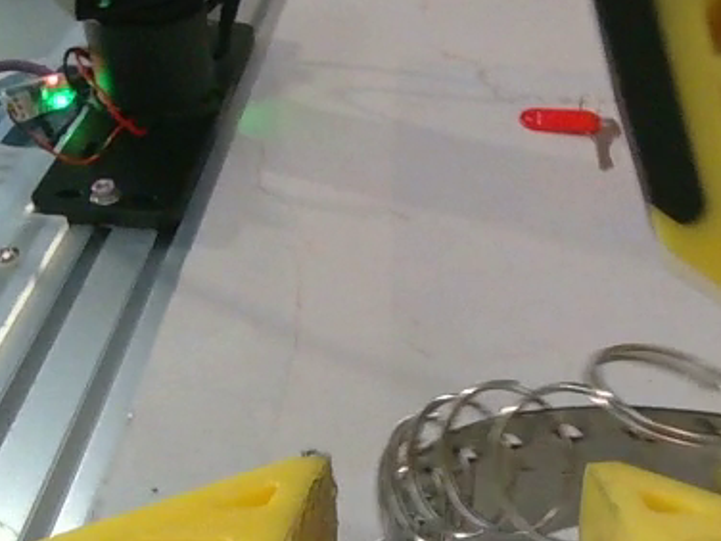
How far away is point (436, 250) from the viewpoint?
358 mm

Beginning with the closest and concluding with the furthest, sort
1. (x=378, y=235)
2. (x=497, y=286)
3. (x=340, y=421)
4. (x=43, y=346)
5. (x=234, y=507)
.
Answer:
(x=234, y=507), (x=340, y=421), (x=43, y=346), (x=497, y=286), (x=378, y=235)

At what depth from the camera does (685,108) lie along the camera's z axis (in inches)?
3.03

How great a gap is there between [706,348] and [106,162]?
298mm

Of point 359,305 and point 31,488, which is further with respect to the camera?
point 359,305

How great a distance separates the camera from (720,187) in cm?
7.8

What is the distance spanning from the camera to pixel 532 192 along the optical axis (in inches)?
15.39

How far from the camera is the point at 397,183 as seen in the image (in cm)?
39.5

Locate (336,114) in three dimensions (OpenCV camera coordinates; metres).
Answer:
(-0.013, -0.092, 0.443)

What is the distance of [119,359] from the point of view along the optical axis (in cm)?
31.3

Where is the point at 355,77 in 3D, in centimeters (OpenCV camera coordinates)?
(-0.3, -12.2, 47.3)

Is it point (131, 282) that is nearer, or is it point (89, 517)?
point (89, 517)

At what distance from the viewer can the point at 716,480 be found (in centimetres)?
9.5

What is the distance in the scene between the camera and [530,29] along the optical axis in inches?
20.80

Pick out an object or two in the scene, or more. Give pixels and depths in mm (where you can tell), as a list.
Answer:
- red key [564, 121]: 434 mm
- keyring [675, 430]
- aluminium rail [12, 323]: 326 mm

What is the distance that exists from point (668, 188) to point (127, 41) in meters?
0.35

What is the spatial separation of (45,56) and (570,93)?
1.087ft

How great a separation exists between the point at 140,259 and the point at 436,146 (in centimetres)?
16.8
